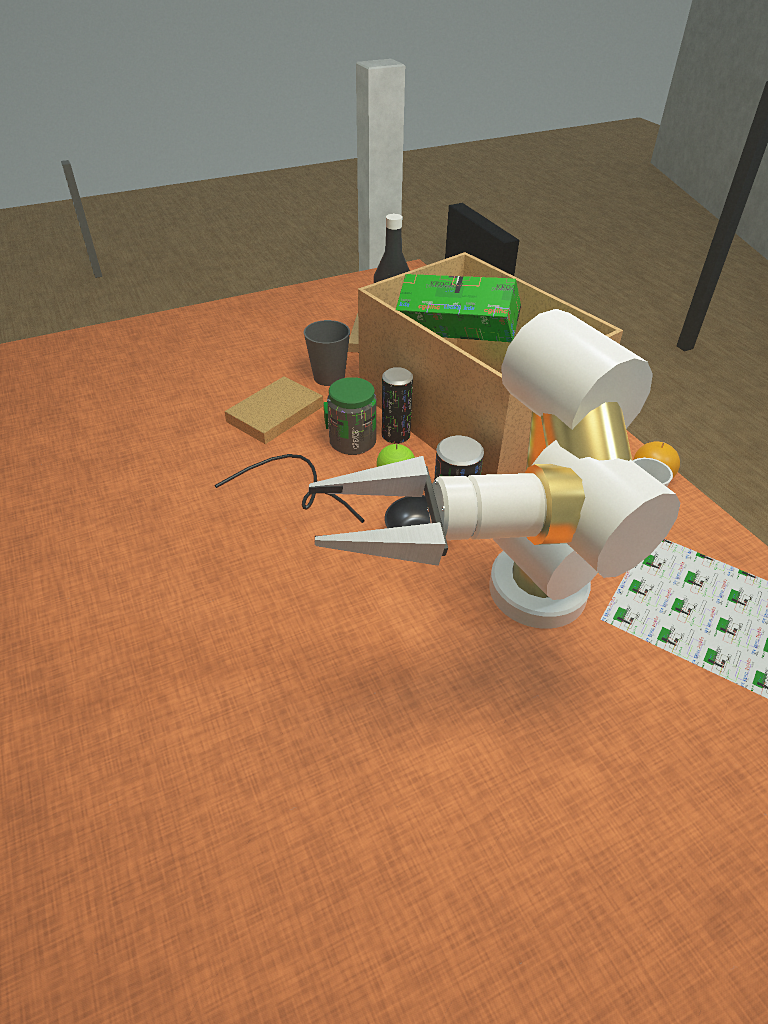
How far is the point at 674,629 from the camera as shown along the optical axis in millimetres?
967

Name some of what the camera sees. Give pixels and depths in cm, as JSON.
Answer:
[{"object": "box", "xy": [462, 305], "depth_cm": 113.6}]

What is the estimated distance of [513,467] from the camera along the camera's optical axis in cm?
115.7

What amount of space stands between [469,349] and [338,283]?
0.468m

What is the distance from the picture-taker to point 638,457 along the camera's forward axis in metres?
1.165

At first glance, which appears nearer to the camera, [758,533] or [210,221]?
[758,533]

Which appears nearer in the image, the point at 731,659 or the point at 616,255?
the point at 731,659

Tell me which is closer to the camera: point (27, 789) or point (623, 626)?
point (27, 789)

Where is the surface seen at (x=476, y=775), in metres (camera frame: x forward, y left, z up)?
(0.811, -0.109, -0.310)

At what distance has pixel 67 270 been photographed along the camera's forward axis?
12.777 ft

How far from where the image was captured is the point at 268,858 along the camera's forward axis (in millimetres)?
742

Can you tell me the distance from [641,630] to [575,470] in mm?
386

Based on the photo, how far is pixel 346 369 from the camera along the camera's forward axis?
4.734 feet

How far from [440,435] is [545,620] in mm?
410

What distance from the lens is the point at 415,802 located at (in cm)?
78.8

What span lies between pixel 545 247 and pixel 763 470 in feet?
7.016

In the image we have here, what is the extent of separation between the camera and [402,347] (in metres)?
1.196

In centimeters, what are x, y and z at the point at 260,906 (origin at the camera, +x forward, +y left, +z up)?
(70.9, 12.7, -40.5)
